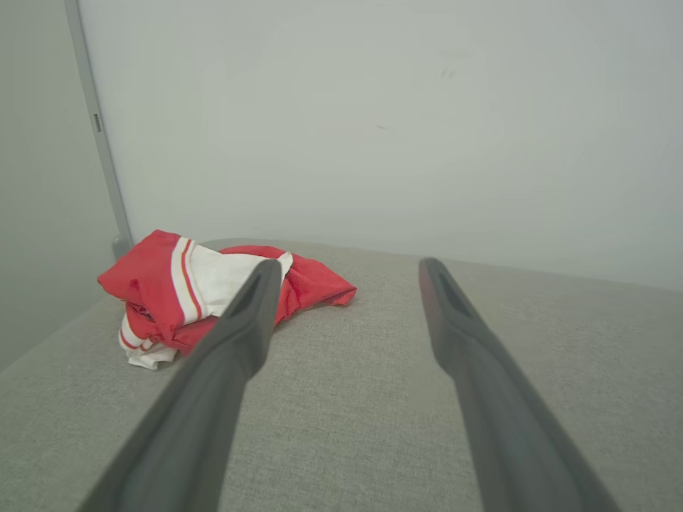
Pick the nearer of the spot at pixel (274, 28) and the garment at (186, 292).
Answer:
garment at (186, 292)
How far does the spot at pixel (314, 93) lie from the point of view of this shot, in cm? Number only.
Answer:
62.9
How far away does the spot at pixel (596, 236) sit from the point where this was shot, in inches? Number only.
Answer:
23.9
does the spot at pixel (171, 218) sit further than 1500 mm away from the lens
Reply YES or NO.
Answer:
NO
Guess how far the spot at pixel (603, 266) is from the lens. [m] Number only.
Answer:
0.626
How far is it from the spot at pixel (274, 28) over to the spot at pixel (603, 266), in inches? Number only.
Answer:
29.3
